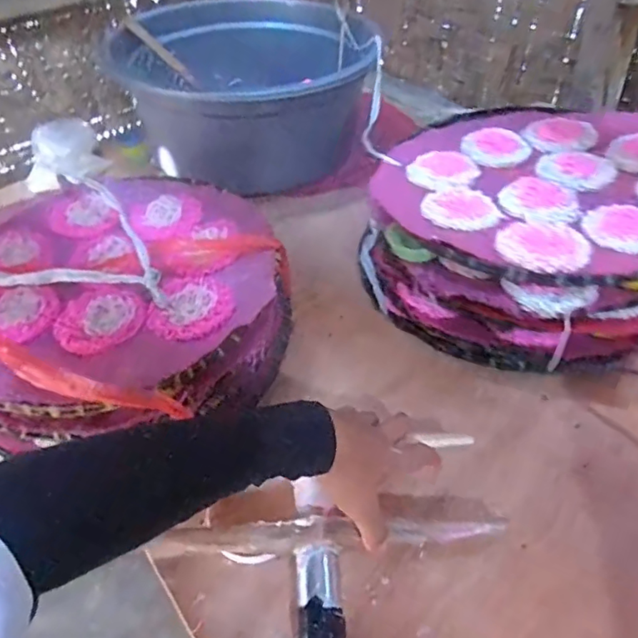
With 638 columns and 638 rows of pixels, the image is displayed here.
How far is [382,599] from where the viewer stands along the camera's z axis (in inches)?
17.22

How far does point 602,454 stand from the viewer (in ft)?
1.692

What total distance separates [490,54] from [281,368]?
0.786 meters

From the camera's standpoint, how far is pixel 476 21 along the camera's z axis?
3.330 feet

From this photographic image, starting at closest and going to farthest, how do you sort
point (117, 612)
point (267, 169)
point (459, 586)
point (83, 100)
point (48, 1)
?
point (459, 586) < point (267, 169) < point (48, 1) < point (83, 100) < point (117, 612)

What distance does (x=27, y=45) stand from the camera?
101.3 cm

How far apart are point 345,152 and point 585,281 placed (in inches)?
18.01

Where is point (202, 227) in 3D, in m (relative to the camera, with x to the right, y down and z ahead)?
(-0.124, -0.097, 0.571)

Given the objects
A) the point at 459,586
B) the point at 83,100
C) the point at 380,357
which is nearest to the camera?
the point at 459,586

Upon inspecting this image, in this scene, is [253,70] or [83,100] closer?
[253,70]

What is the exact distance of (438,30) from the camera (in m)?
1.084

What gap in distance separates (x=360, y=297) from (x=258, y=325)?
214mm

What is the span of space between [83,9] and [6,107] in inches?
9.55

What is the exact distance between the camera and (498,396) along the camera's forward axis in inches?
22.29

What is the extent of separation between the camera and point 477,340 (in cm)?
55.7

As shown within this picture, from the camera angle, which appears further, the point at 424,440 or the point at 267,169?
the point at 267,169

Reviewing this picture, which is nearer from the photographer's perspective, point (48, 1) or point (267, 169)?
point (267, 169)

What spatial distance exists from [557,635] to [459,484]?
133 millimetres

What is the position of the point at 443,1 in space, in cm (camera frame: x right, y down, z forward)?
(24.1, -61.7, 104.9)

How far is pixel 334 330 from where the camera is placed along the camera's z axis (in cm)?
63.6

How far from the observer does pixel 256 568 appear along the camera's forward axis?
45.9cm

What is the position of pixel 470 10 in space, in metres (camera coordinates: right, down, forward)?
(0.284, -0.579, 1.015)

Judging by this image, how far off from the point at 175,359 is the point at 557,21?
88.0cm
